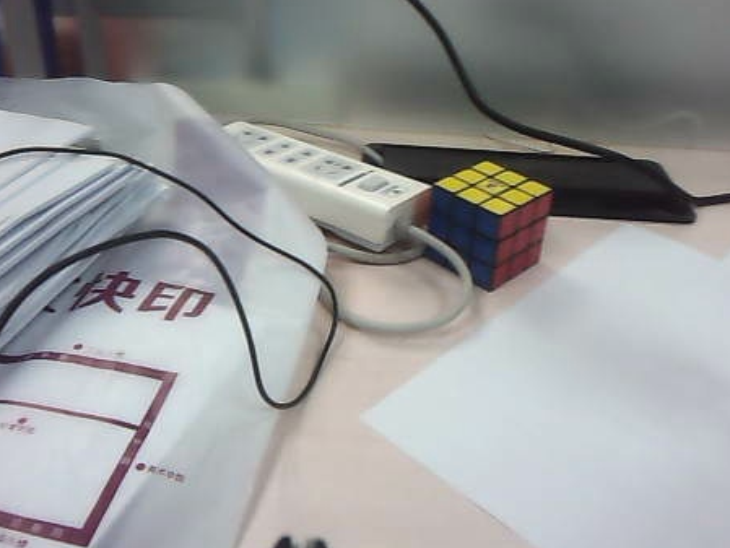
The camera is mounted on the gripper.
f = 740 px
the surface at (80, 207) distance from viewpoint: 0.403 m
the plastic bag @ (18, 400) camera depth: 0.343 m
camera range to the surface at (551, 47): 0.653 m
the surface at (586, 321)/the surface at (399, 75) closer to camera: the surface at (586, 321)
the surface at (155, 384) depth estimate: 0.358 m
